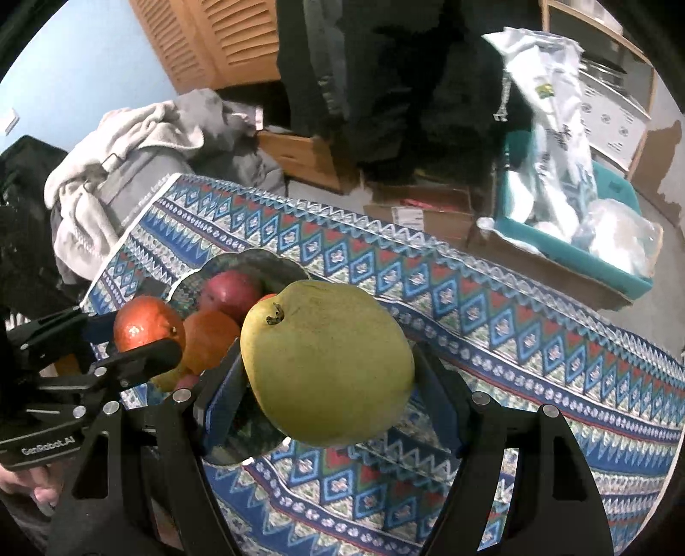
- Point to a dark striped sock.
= Not in frame.
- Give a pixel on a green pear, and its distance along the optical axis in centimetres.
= column 325, row 364, 8.2 centimetres
